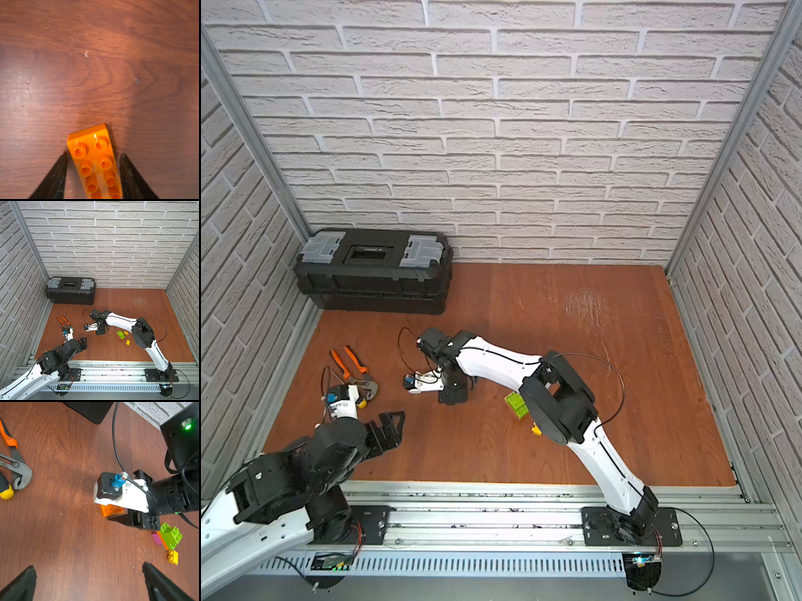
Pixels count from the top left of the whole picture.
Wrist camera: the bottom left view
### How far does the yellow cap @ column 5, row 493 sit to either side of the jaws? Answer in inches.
5.6 inches to the left.

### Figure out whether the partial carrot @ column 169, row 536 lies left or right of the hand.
Right.

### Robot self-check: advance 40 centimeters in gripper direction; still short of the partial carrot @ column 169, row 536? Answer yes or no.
No.

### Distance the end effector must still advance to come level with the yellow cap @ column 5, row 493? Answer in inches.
4.4 inches.

